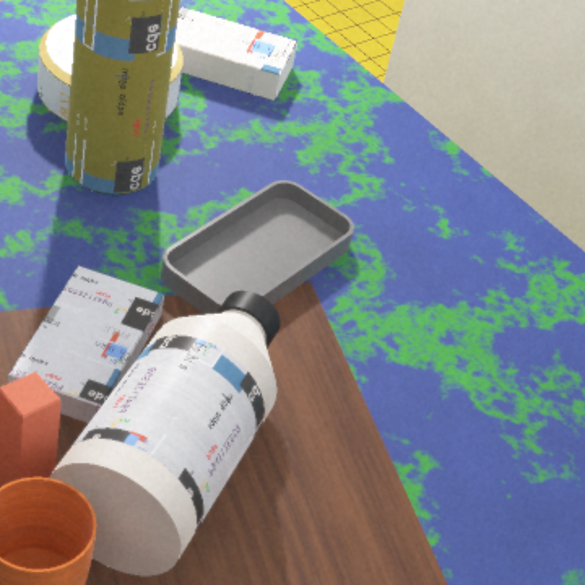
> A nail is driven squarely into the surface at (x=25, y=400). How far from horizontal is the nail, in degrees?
89
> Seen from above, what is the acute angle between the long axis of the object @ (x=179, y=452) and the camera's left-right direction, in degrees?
67
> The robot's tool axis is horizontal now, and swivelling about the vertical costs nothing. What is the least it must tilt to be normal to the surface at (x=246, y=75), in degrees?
1
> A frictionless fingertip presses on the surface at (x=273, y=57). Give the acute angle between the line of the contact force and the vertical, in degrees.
0
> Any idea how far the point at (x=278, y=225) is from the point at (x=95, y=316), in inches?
5.5
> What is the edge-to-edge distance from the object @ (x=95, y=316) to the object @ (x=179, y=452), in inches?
0.5
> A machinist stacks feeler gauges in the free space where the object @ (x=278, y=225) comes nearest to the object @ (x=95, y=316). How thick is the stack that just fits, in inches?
0.7
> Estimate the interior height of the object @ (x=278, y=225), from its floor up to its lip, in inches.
0.4
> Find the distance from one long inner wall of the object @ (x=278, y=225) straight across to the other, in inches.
2.1
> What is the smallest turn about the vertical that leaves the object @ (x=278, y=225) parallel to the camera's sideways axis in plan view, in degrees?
50
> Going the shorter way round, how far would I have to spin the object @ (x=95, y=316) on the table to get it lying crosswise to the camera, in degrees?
73
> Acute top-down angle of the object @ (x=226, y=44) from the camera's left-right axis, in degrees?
16
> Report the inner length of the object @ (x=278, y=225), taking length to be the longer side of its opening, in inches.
4.1
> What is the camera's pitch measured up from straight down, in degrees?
48
